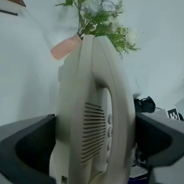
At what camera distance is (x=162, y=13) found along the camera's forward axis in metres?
0.414

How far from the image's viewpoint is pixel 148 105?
1.146m

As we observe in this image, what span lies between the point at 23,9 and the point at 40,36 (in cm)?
14.0

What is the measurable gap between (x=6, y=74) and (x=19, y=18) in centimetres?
23.7

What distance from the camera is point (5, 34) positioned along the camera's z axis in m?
0.184

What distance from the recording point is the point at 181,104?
5.611ft

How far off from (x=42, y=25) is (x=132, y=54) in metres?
0.608

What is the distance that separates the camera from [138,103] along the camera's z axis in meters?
1.241

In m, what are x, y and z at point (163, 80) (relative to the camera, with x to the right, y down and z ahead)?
(1.006, -0.116, 1.240)

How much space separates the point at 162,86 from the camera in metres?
1.447

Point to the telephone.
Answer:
[89,92]

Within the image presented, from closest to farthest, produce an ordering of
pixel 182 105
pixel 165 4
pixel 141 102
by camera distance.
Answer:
pixel 165 4, pixel 141 102, pixel 182 105

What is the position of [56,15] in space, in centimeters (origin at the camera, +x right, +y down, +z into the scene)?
(-16.2, -32.2, 34.0)

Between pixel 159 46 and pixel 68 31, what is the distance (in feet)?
2.353

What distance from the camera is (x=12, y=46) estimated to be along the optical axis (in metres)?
0.202

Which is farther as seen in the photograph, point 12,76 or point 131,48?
point 131,48

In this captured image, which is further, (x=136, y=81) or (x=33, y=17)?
(x=136, y=81)

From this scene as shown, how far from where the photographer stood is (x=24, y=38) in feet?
0.819
